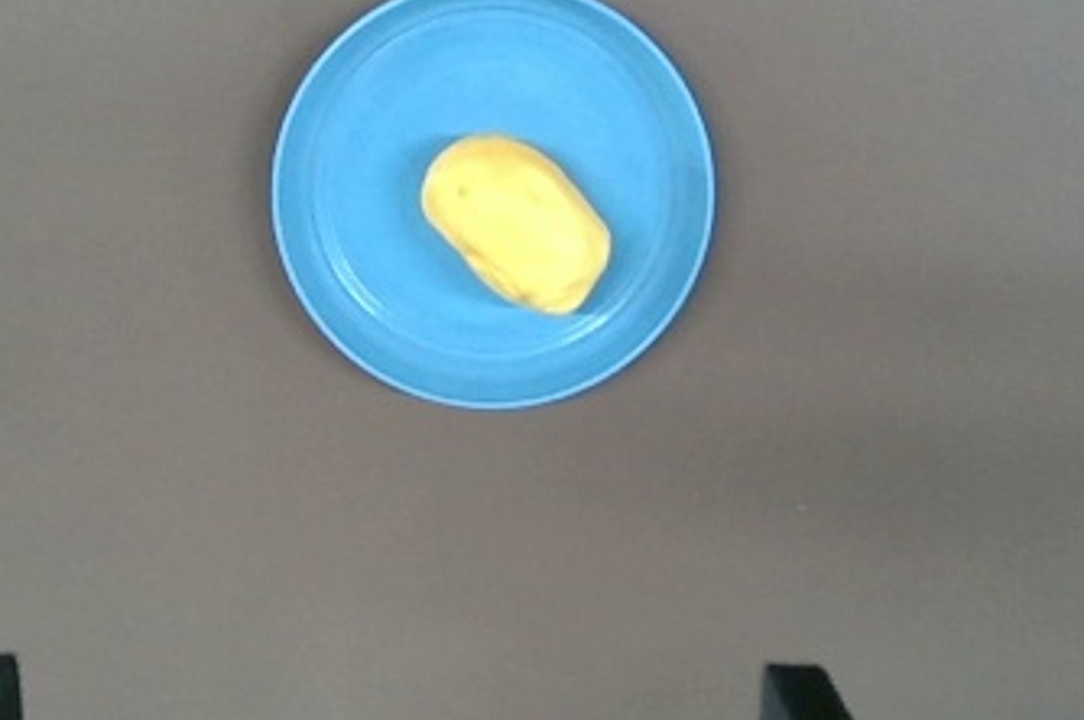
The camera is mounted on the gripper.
If a sorter got both items wrong, which would it have put in the 'large' bin: the blue plate @ 481,53 or the yellow potato?
Answer:
the yellow potato
Is it a mistake to think the blue plate @ 481,53 is larger in real life than the yellow potato?
Answer:
no
